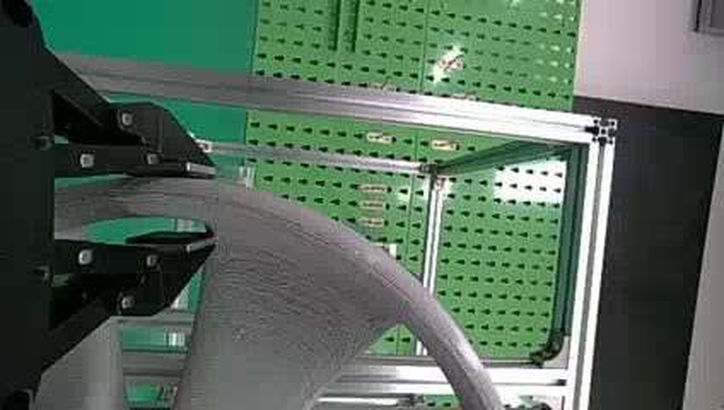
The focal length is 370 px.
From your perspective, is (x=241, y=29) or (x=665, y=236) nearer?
(x=241, y=29)

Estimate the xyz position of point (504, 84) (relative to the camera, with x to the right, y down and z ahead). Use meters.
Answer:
(0.448, -0.384, 1.146)

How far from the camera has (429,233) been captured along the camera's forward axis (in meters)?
0.664

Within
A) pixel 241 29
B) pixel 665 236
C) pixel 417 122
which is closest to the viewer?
pixel 417 122

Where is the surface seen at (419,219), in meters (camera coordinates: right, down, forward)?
(0.177, 0.036, 1.121)

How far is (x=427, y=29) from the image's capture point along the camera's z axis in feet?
3.651

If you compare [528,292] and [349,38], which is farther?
[528,292]

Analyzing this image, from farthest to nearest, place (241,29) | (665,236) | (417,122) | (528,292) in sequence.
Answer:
(665,236) → (528,292) → (241,29) → (417,122)

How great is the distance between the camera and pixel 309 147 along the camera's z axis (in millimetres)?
1088

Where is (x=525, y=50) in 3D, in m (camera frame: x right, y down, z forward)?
(0.516, -0.495, 1.152)

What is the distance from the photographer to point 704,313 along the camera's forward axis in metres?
1.359

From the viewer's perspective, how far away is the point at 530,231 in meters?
1.165

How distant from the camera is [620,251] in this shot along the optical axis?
1.285 m

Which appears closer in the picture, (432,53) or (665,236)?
(432,53)

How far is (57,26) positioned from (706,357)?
238.9cm

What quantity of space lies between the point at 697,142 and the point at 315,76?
1.371 metres

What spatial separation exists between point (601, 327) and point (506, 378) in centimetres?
129.4

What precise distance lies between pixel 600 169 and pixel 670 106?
1482 millimetres

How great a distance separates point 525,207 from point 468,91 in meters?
0.404

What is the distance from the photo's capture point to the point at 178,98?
0.777 feet

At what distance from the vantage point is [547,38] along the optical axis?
1161 millimetres

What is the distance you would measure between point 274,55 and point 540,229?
973 millimetres

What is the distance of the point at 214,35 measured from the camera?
1.047 metres
